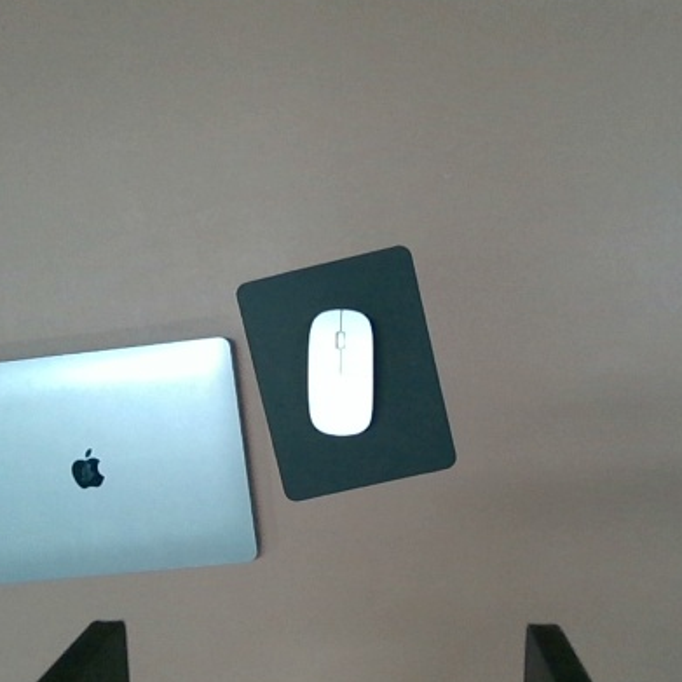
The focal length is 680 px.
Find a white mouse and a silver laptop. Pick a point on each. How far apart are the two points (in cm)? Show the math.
White mouse: pixel (341, 339), depth ≈ 60.4 cm
Silver laptop: pixel (89, 464), depth ≈ 63.6 cm
Gap in the image plane ≈ 26.5 cm
Depth gap = 63.6 - 60.4 = 3.2 cm
Total distance = √(gap in the image plane² + depth gap²) = √(26.5² + 3.2²) = 26.7 cm
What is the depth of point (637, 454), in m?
0.621
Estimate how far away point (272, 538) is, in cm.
64.3
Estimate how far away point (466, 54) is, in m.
0.593
